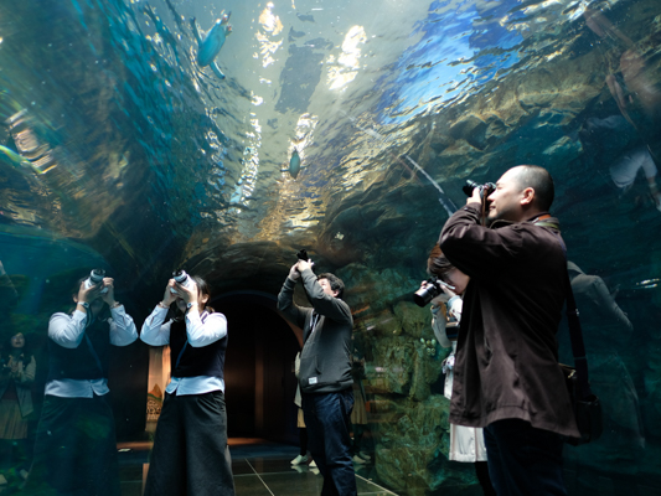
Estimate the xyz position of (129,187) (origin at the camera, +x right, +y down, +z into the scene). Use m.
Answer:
(-2.24, -0.67, 4.67)

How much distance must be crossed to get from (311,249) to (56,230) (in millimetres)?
5680

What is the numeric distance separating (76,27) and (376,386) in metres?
6.41

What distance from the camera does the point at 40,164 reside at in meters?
3.05

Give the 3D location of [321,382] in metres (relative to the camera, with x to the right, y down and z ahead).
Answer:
(-0.07, 1.07, 3.39)

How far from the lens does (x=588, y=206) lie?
4.75m

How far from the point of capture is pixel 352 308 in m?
8.41

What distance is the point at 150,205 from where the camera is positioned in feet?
17.8

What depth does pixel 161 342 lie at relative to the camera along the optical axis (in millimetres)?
3169

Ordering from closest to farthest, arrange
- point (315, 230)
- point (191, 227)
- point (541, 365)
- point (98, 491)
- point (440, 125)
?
point (541, 365)
point (98, 491)
point (440, 125)
point (191, 227)
point (315, 230)

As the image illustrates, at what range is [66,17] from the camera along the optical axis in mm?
2967

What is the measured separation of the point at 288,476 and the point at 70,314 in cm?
469

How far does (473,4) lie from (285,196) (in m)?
4.04

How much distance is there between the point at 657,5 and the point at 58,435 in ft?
19.8

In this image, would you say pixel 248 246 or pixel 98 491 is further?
pixel 248 246

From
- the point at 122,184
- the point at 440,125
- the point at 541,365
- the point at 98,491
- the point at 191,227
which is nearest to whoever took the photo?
the point at 541,365

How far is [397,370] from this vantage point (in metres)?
6.85

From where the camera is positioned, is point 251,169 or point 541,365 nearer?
point 541,365

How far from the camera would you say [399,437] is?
6.36m

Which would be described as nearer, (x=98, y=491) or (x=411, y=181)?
(x=98, y=491)

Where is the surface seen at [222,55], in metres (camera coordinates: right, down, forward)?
(-1.26, -2.25, 4.92)

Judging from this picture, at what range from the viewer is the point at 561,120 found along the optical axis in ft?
16.1

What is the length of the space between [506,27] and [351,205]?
3554 millimetres
